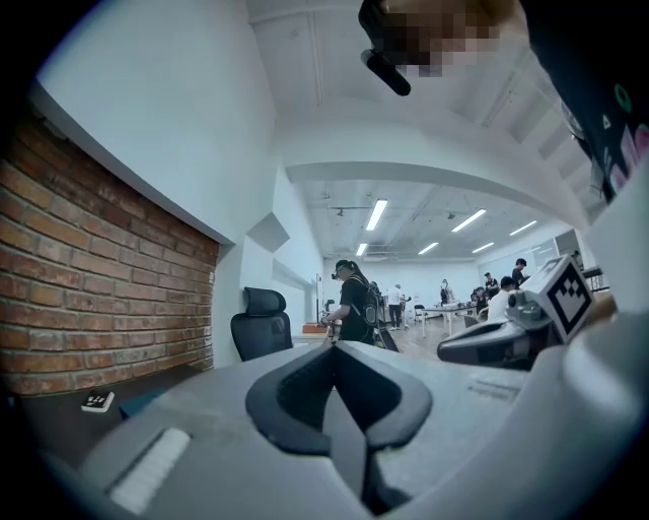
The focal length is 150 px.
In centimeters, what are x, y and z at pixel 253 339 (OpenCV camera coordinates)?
(-37.9, 38.6, 68.1)

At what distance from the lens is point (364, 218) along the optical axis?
11.931 feet

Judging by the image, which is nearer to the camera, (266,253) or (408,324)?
(266,253)

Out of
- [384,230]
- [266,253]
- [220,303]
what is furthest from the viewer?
[384,230]

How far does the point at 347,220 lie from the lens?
372.3 cm

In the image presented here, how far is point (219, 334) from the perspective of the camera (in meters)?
0.709

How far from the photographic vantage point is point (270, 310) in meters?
0.876

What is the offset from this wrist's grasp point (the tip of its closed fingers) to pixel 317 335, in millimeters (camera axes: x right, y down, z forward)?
(-106, 651, 1295)

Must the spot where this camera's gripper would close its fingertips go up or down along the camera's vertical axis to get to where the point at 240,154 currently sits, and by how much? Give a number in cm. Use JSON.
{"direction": "up", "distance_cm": 77.2}

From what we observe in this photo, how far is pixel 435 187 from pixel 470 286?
4123 mm

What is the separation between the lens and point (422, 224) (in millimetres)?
3765

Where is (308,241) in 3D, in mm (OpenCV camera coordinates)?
(-409, -476, 3217)

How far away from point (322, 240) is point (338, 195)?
6.000ft

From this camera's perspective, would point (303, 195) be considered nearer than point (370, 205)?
Yes

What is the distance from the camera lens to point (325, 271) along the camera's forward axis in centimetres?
488.9

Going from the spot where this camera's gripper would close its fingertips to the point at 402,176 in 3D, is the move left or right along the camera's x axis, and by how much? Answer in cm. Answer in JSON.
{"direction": "right", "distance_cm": 66.3}

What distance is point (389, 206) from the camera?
10.339ft

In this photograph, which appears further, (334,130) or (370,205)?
(370,205)

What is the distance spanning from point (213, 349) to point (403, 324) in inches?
199.12

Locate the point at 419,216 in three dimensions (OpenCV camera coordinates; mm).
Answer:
(2292, -1173, 3414)

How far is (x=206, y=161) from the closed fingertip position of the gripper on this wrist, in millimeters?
902

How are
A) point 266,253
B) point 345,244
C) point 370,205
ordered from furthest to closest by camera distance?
point 345,244 → point 370,205 → point 266,253

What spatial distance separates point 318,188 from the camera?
2.693m

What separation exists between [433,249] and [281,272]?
5.373 meters

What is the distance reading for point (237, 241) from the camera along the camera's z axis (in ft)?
2.746

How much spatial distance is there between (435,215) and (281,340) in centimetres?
424.9

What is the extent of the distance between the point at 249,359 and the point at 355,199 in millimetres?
3141
